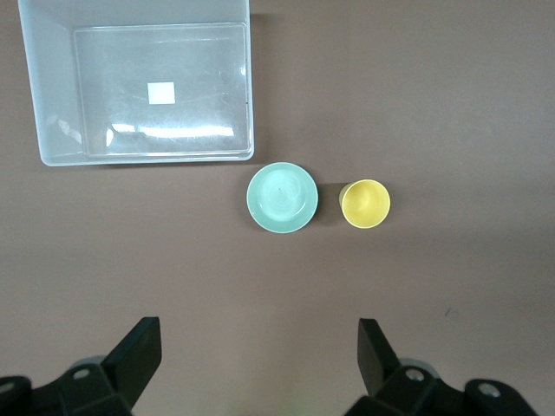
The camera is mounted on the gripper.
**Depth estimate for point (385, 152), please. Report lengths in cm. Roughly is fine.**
~60 cm

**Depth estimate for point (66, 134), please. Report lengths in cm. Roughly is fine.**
~55 cm

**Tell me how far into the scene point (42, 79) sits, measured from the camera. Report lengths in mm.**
~503 mm

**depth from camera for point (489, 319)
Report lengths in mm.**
~647 mm

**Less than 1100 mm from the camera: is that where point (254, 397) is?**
yes

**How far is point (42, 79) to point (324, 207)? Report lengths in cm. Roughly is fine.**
~49 cm

